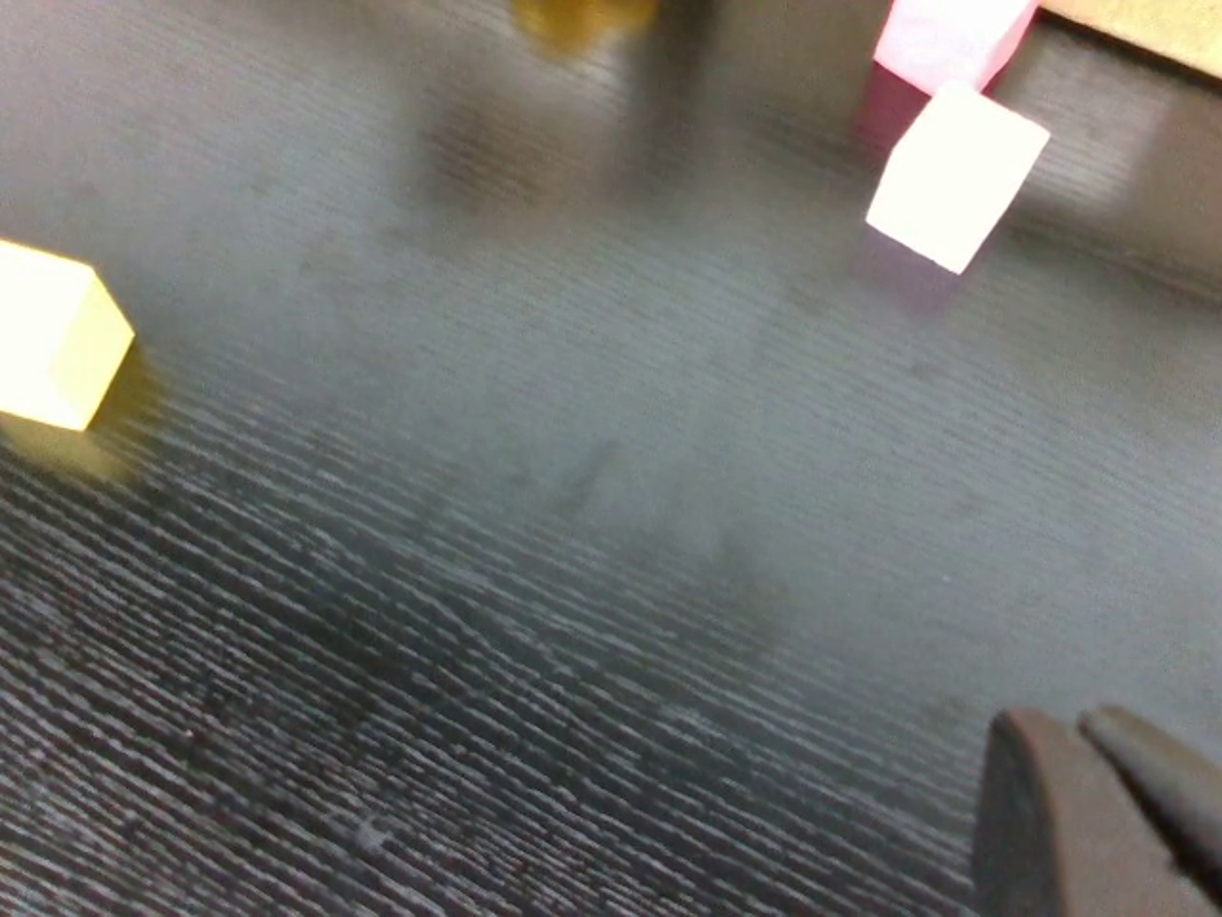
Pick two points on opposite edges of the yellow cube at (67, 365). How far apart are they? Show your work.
True size: about 4.9 cm
Edge pixels: (67, 256), (67, 428)
Size in the image = 428 - 256 = 172 px
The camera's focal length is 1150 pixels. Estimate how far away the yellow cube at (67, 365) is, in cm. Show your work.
Distance from the camera = focal length * true size / size in the image = 1150 * 4.9 / 172 = 32.8 cm
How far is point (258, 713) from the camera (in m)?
0.310
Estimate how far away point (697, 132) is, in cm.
40.1
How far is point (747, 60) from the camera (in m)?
0.416
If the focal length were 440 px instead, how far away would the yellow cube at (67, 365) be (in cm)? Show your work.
Distance from the camera = focal length * true size / size in the image = 440 * 4.9 / 172 = 12.5 cm
